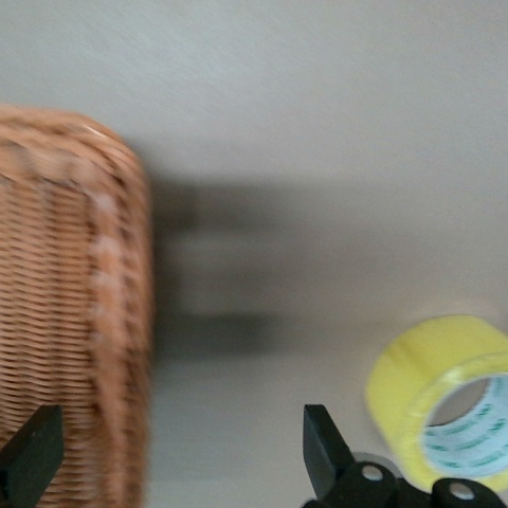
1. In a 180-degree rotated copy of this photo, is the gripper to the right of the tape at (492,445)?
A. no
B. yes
B.
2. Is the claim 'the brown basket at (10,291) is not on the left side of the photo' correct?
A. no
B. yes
A.
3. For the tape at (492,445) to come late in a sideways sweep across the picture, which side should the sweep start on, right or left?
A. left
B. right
A.
